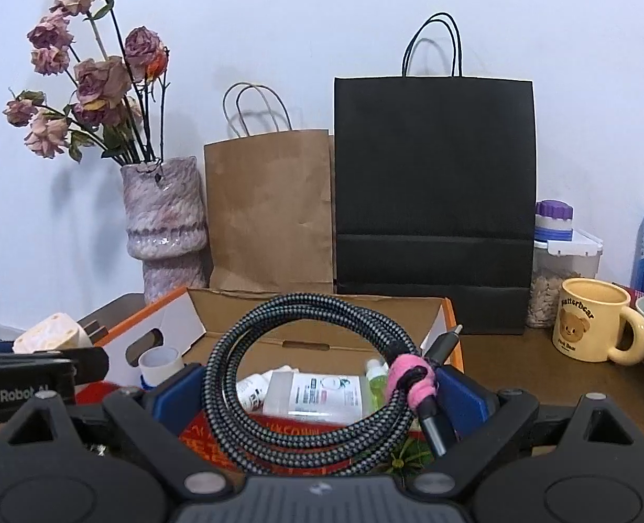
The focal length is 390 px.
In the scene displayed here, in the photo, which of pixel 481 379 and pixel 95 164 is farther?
pixel 95 164

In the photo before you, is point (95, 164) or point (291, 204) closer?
point (291, 204)

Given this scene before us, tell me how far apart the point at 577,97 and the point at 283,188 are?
0.485 meters

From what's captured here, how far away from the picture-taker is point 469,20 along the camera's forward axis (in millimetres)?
482

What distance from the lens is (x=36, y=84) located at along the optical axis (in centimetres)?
66.9

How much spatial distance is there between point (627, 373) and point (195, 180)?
655mm

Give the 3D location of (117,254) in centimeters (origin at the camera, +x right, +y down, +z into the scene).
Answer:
(-42.3, -1.7, 72.7)

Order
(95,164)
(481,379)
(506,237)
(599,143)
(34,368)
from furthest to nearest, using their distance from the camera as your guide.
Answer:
(95,164)
(599,143)
(506,237)
(481,379)
(34,368)

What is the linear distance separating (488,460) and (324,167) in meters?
0.510

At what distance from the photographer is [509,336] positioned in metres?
0.468

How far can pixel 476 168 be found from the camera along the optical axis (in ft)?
1.438

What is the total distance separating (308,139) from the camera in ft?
1.748

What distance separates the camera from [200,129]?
0.620m

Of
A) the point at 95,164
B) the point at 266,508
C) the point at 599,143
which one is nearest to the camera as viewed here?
the point at 266,508

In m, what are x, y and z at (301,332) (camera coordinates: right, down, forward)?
(-0.026, 0.087, 0.471)

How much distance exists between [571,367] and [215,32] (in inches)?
28.54

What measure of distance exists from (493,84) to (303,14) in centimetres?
32.2

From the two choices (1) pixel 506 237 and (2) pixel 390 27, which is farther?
(2) pixel 390 27

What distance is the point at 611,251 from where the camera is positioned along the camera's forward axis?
523 mm

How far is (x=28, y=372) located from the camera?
105 millimetres

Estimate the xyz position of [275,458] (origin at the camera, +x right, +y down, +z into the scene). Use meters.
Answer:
(-0.015, 0.065, 0.116)

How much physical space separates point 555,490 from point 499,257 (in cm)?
45.1

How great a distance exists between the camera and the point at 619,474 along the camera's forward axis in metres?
0.045
